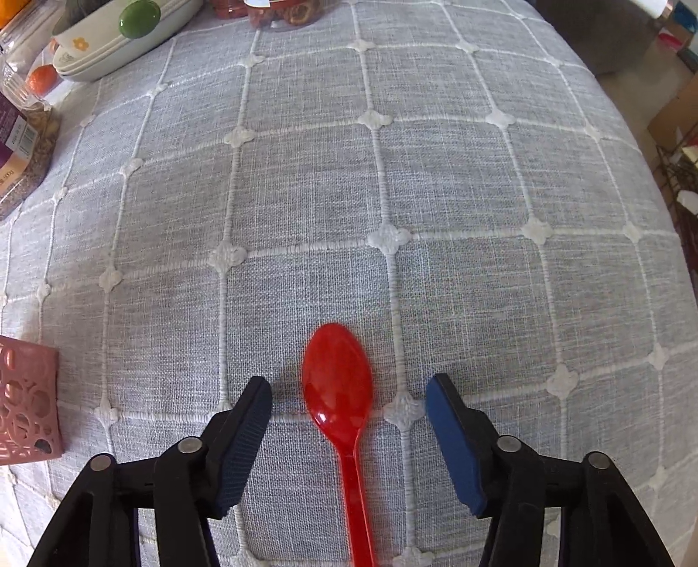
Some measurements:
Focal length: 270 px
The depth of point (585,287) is 5 inches.
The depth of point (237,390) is 5 inches.
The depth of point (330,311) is 5 inches.
